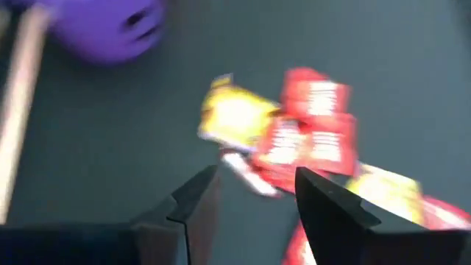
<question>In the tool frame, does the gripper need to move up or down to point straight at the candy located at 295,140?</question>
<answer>Down</answer>
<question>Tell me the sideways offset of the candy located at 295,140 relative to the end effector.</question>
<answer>Right 57 millimetres</answer>
